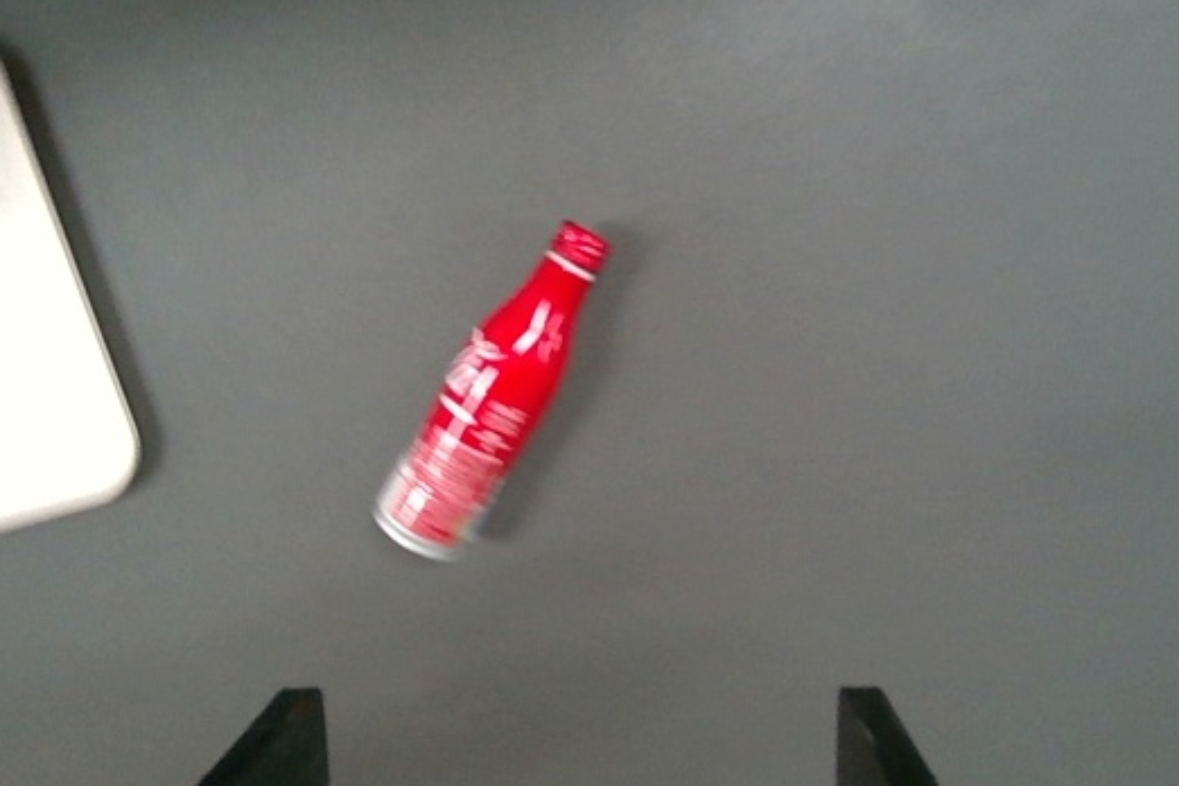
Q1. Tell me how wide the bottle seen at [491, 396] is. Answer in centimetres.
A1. 5.1 cm.

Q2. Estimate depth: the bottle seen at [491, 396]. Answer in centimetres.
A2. 42.4 cm.

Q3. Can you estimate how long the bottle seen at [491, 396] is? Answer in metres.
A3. 0.188 m.

